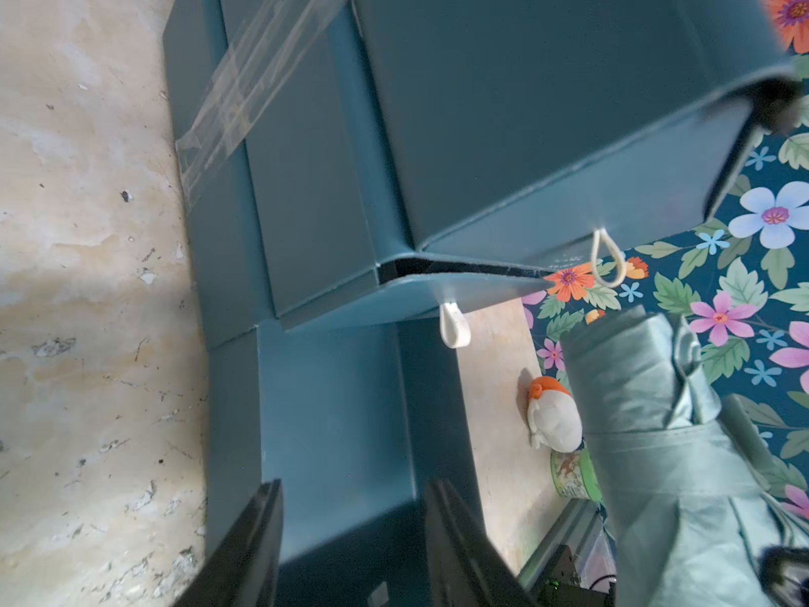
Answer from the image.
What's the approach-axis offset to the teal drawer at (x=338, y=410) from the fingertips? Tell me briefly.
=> 12.4 centimeters forward.
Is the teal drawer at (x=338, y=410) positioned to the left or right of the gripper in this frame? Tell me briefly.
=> Left, no doubt.
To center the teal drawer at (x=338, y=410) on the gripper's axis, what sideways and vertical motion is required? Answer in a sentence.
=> The gripper should go 1.7 centimeters left and 8.6 centimeters down.
